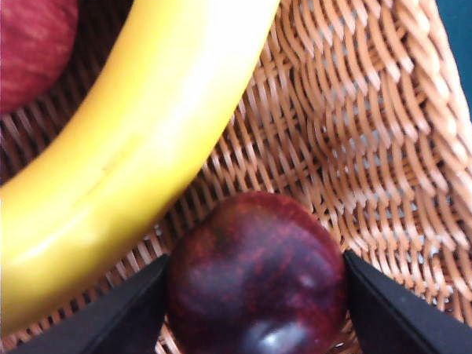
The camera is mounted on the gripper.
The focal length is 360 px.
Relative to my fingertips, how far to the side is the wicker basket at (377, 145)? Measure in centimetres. Right by 4.2 centimetres
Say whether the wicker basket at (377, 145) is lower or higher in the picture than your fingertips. Higher
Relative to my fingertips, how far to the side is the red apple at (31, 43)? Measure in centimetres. Left by 6.2 centimetres
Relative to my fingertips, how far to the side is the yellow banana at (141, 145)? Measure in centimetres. Left by 3.4 centimetres
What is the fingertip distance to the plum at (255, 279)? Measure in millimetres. Approximately 26 millimetres
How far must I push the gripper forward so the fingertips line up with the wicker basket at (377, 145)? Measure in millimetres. Approximately 20 millimetres
